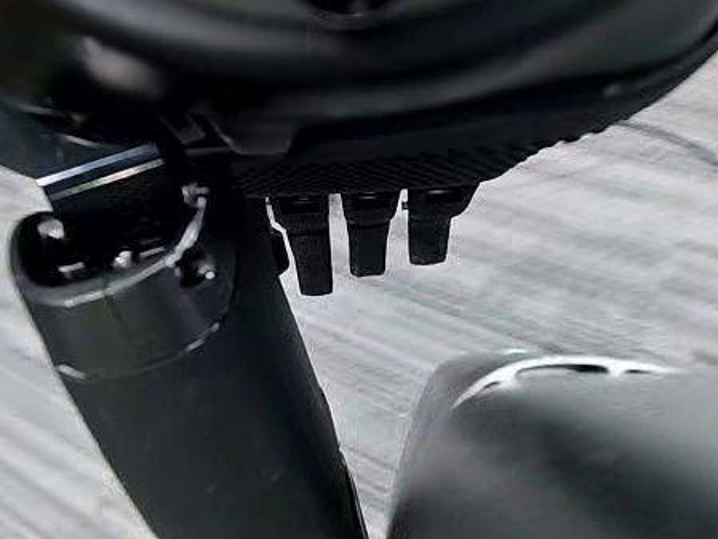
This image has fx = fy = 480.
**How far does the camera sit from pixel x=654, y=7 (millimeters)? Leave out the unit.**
51

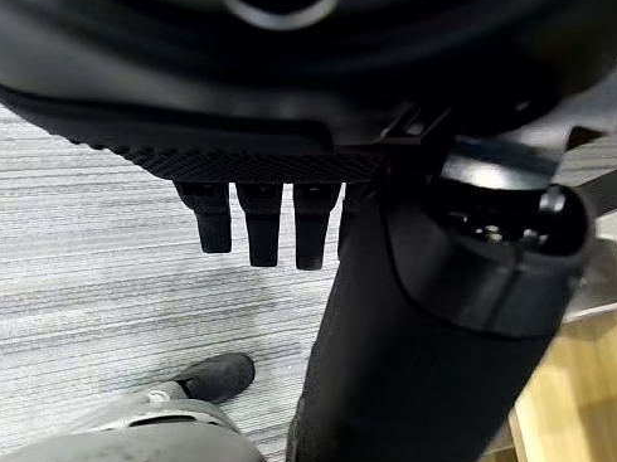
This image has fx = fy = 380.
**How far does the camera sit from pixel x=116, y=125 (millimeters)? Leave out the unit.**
61

